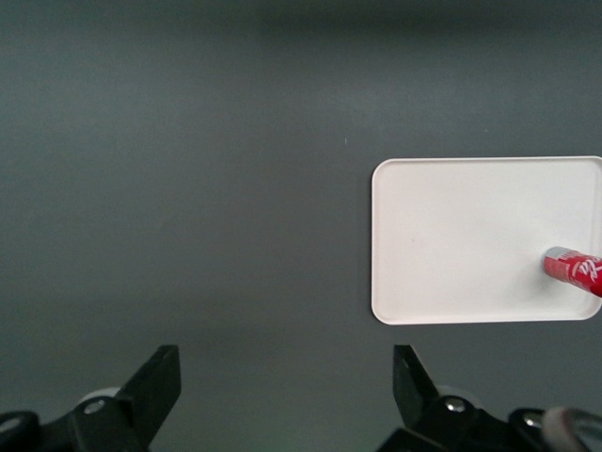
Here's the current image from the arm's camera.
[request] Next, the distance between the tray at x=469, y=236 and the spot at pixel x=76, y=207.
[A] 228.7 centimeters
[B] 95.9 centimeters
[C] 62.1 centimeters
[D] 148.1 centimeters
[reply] C
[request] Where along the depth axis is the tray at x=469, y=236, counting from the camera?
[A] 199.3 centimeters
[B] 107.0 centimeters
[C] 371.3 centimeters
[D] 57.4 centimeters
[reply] D
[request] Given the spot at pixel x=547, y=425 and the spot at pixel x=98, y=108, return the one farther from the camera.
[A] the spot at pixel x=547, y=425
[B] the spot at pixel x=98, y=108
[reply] B
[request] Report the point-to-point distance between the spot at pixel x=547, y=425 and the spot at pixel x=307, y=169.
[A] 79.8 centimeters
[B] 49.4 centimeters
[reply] B
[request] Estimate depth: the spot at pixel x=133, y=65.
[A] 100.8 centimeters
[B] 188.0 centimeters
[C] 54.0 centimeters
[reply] C
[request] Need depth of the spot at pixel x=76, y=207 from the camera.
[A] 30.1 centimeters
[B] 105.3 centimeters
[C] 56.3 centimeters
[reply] C
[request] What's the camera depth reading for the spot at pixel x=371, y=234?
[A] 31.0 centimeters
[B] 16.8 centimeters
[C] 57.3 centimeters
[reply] C
